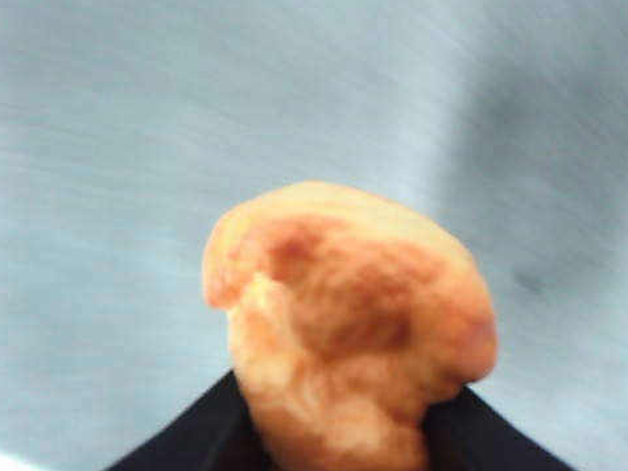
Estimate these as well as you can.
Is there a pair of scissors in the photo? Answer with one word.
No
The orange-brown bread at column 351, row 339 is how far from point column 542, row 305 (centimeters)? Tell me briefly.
12.7 cm
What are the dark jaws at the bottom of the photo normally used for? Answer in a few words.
gripping and holding things
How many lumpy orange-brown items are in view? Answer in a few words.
just one
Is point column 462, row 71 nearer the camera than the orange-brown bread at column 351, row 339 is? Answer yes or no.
No.
